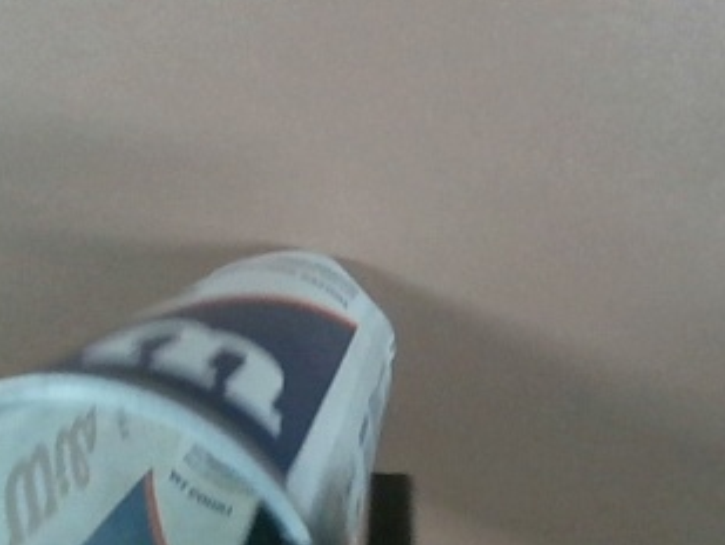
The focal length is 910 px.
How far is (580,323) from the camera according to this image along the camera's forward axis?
329 millimetres

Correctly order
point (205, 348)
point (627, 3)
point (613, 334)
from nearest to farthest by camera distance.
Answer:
point (205, 348) < point (627, 3) < point (613, 334)

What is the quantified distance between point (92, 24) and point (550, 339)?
0.655 ft

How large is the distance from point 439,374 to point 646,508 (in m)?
0.093

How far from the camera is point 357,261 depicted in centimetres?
33.2

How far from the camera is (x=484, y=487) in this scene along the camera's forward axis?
1.131 ft

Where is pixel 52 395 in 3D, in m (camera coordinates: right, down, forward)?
(-0.053, 0.021, 0.159)

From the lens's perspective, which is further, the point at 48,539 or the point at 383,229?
the point at 383,229

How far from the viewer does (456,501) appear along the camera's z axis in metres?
0.347

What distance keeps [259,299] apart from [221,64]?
122mm

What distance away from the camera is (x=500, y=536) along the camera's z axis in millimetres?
348

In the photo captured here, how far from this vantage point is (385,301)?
0.334m

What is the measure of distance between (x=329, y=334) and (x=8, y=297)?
170 mm

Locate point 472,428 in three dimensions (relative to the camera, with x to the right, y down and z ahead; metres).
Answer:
(0.041, 0.058, 0.341)

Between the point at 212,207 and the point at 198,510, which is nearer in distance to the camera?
the point at 198,510

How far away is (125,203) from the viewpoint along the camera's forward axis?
33.4cm

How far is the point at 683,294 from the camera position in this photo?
32.5 centimetres

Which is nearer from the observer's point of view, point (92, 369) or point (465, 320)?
point (92, 369)

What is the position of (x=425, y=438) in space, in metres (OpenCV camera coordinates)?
(0.024, 0.061, 0.343)

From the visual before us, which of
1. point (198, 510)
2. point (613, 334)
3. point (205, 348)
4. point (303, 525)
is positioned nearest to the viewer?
point (303, 525)

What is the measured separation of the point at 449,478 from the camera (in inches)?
13.58

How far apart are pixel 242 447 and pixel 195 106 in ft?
0.657

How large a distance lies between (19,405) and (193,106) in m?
0.169
